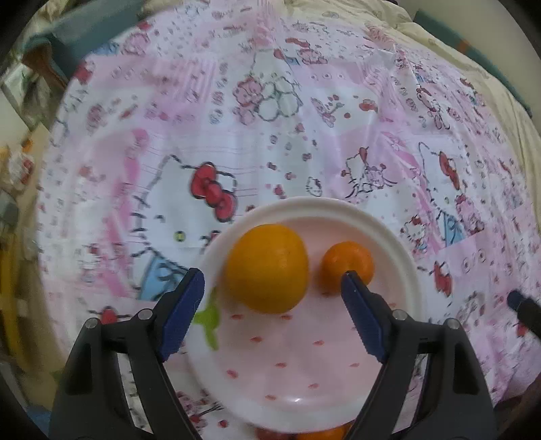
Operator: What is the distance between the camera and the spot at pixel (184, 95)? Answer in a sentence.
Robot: The spot at pixel (184, 95) is at a depth of 21.2 centimetres.
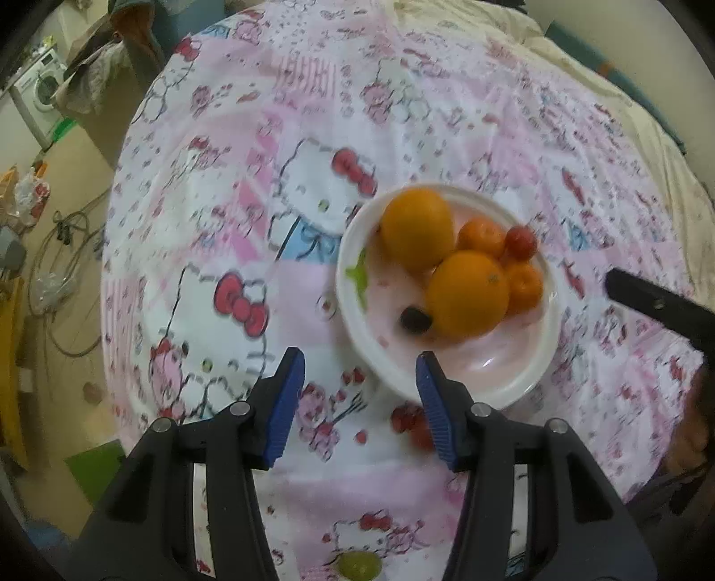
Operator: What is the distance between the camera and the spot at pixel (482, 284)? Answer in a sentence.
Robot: The spot at pixel (482, 284) is at a depth of 16.7 centimetres.
